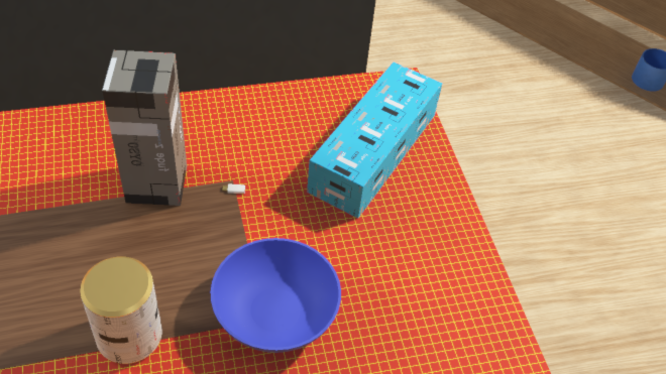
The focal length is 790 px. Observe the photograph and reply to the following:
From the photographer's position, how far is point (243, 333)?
0.90 metres

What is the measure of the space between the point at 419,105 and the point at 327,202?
18.6cm

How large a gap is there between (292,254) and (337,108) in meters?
0.29

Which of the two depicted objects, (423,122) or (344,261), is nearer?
(344,261)

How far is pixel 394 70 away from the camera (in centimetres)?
112.2

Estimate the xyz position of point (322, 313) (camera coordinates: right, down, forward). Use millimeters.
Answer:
(-12, 147, 918)

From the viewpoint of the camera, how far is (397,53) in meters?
2.17

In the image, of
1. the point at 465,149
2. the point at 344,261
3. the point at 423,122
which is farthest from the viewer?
the point at 465,149

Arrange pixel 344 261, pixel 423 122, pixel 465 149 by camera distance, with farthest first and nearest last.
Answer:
pixel 465 149
pixel 423 122
pixel 344 261

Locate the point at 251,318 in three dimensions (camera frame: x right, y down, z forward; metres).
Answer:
(-0.095, 0.153, 0.920)

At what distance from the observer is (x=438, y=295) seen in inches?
37.94

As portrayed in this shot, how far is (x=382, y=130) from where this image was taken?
1.04 meters

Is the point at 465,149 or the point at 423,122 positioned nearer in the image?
the point at 423,122

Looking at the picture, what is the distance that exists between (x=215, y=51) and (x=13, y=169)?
0.51m

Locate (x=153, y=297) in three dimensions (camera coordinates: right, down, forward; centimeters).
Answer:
(-19.0, 11.7, 83.1)

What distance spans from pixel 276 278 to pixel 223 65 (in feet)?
2.09

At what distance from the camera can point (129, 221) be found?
1000mm

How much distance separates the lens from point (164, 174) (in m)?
0.97

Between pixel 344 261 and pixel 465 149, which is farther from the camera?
pixel 465 149

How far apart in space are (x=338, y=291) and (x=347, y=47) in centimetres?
72.3

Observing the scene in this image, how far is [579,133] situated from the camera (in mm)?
2020

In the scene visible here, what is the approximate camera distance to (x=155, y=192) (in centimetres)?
99.9

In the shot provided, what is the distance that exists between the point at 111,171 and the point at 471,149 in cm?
111.3
